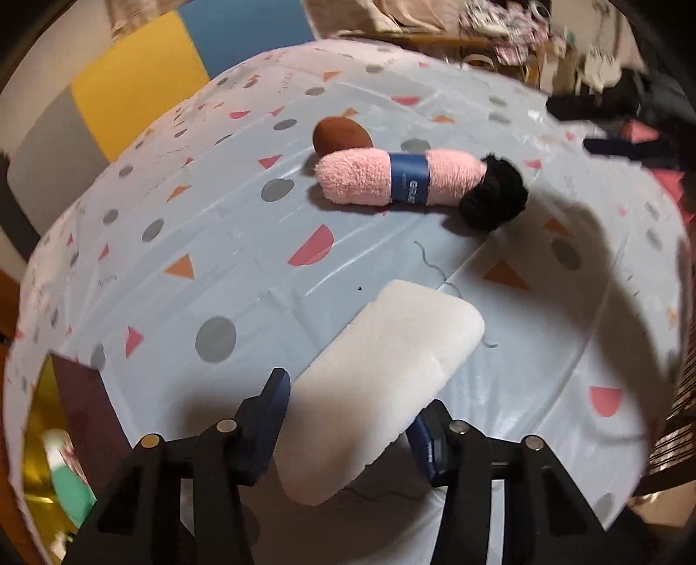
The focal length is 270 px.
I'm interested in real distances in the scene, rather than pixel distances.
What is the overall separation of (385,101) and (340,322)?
30.4cm

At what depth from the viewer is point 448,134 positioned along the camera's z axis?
22.6cm

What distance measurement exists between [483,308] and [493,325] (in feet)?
0.041

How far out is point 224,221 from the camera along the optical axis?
0.204 m

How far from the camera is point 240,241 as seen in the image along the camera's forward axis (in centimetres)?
19.0

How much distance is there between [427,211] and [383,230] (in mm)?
39

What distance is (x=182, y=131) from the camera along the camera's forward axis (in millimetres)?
377

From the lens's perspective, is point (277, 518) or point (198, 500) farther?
point (277, 518)

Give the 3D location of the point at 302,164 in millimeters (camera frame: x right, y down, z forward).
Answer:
(-38, -131, 226)

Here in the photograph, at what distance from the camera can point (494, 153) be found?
20.9 centimetres

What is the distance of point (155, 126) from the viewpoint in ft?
1.559

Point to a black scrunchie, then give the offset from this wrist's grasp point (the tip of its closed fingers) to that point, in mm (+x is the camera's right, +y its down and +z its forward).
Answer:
[494,196], offset (97, -103, 10)

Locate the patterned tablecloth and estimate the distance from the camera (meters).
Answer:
[174,270], 0.188 meters

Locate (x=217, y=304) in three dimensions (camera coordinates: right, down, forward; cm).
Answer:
(-8.4, 0.1, 16.7)

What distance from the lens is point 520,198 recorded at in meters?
0.147

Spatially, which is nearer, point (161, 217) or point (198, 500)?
point (198, 500)

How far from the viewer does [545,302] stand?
5.42 inches

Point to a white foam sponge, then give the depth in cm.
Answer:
[392,339], 11.3 cm

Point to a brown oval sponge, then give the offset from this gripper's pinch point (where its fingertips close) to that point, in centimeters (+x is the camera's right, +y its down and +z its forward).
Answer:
(342, 135), offset (0.0, -16.4, 4.6)

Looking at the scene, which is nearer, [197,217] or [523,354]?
[523,354]

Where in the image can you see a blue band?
(396, 182)

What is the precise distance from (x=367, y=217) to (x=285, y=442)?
0.503 feet
